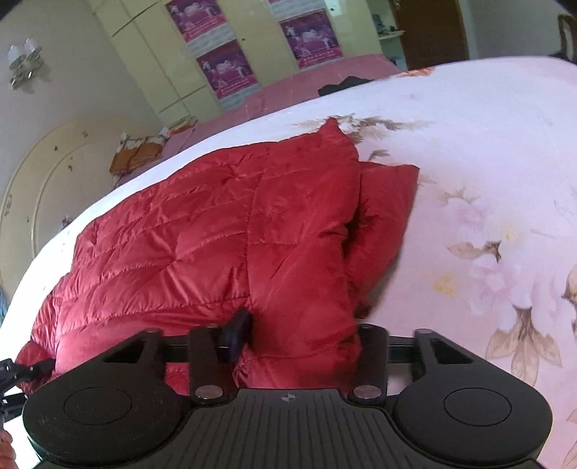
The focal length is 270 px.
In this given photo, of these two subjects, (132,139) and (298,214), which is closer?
(298,214)

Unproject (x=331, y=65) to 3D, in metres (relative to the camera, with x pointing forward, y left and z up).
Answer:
(1.447, -0.268, 1.208)

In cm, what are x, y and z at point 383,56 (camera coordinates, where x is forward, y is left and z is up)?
(128.9, -57.5, 120.6)

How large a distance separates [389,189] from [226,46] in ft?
7.491

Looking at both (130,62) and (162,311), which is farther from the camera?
(130,62)

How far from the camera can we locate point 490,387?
51mm

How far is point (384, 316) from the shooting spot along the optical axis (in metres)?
0.153

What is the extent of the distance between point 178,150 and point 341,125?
4.909 feet

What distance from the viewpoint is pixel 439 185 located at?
0.198m

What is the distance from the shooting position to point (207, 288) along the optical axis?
16.3 centimetres

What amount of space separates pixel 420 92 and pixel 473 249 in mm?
295

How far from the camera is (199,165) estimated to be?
0.977ft

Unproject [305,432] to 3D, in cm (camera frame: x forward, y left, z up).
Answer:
(4.8, -0.3, -3.9)

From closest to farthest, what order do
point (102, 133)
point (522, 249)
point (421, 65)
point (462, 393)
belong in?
point (462, 393)
point (522, 249)
point (102, 133)
point (421, 65)

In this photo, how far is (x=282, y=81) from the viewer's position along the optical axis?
156.3 centimetres

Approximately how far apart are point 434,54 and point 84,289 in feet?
10.479

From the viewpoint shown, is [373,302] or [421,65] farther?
[421,65]

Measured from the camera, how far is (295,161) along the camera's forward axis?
201mm

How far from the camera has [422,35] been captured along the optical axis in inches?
71.60

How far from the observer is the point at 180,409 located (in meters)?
0.052

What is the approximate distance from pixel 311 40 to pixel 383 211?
2253 mm

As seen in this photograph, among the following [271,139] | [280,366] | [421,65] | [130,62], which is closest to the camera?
[280,366]

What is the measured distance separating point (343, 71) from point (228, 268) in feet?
5.106
